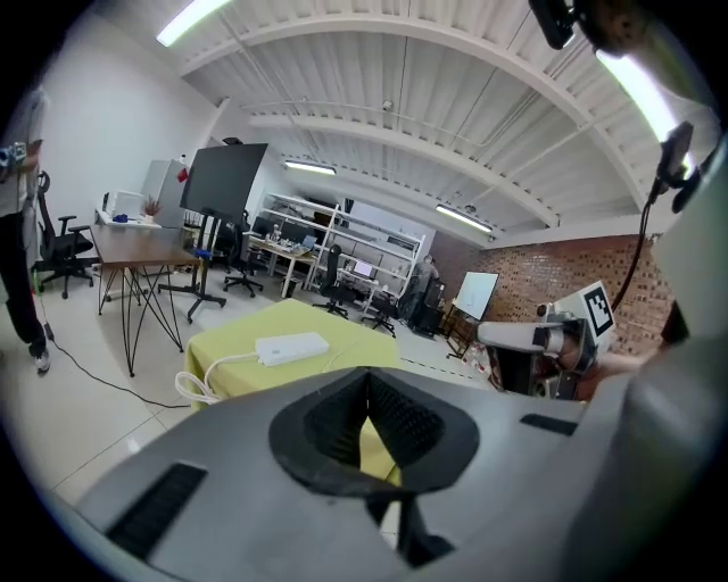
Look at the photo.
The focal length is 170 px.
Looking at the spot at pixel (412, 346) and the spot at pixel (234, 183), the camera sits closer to the spot at pixel (234, 183).
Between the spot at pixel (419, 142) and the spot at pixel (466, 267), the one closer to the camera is the spot at pixel (419, 142).
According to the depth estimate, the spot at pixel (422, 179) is 287 centimeters from the camera.
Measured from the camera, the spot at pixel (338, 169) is 349 centimeters away.
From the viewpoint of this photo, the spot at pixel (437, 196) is 327 centimeters away.
